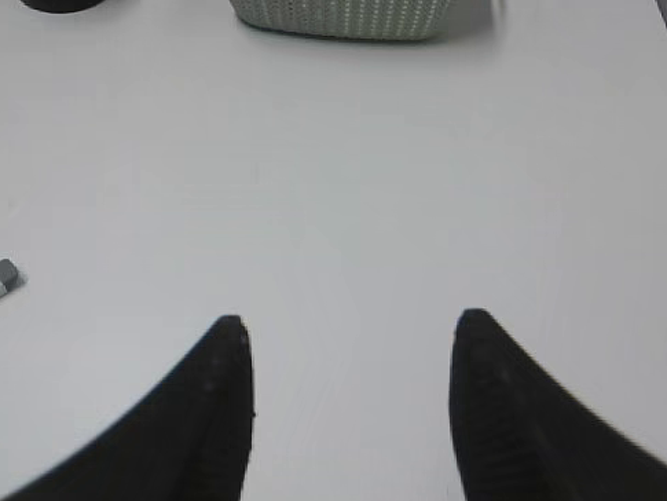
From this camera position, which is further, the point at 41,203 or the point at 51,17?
the point at 51,17

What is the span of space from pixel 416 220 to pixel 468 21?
0.21 meters

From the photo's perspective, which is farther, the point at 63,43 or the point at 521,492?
the point at 63,43

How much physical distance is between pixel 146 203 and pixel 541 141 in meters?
0.26

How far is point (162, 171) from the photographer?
1.417 ft

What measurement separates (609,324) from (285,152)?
22.6 cm

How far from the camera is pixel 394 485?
325 millimetres

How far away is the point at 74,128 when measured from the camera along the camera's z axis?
45.1cm

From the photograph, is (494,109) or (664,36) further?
(664,36)

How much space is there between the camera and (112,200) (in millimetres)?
418

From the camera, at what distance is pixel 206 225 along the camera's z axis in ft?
1.34

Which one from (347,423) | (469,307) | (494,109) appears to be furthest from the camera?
(494,109)

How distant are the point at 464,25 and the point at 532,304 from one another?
0.26 m

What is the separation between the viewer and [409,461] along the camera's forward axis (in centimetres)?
33.1

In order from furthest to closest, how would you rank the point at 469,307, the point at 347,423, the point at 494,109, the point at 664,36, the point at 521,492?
1. the point at 664,36
2. the point at 494,109
3. the point at 469,307
4. the point at 347,423
5. the point at 521,492

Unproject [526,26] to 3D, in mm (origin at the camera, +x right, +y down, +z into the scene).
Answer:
(154, -179, 530)

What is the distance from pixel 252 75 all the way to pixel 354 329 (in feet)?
0.71

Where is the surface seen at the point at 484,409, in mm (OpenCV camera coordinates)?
(22, 23, 98)

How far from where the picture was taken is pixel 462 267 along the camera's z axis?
39.6 centimetres

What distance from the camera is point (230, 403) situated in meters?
0.10

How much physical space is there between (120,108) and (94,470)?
42.3cm

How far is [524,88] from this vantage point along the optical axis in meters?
0.49

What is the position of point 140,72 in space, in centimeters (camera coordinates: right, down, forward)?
(-13.7, -12.7, 48.5)
